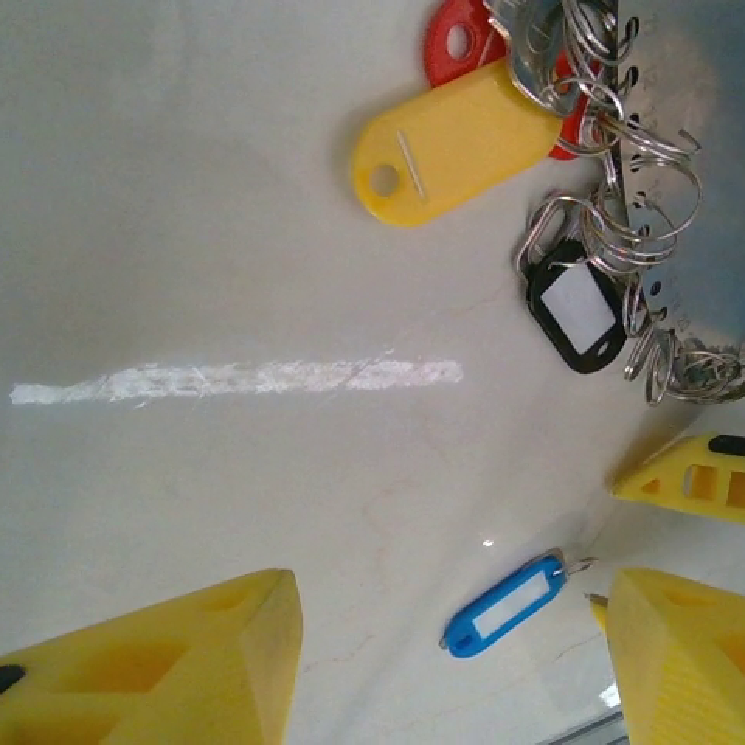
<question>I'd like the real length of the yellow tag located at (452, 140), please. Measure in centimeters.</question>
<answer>3.9 centimeters</answer>
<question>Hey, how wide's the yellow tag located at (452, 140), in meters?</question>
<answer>0.022 meters</answer>
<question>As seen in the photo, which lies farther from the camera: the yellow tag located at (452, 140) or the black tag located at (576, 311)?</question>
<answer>The black tag</answer>
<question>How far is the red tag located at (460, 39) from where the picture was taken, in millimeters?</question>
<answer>114 millimeters</answer>
